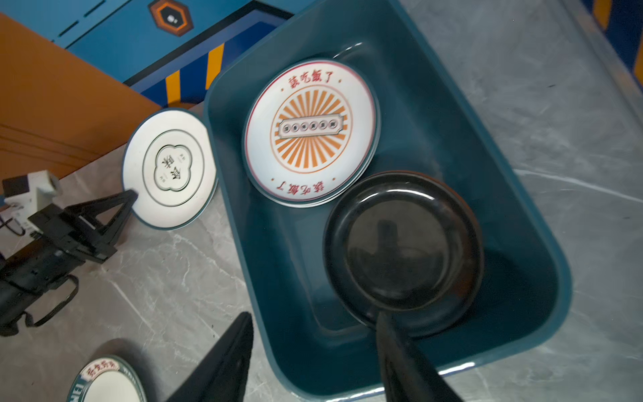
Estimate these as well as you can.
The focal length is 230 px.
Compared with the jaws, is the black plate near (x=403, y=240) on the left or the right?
right
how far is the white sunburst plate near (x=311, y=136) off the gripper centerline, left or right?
left 7 mm
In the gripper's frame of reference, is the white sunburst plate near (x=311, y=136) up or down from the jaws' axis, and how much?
up 23 mm
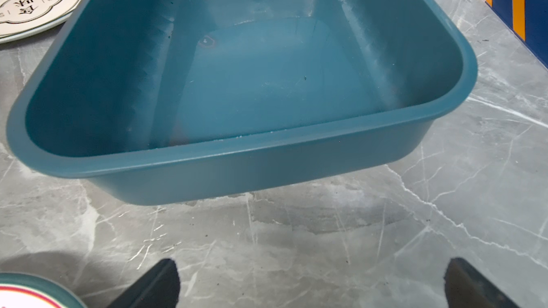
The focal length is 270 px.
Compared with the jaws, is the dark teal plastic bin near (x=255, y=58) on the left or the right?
left
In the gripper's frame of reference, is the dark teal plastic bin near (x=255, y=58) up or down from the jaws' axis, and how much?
up 18 mm
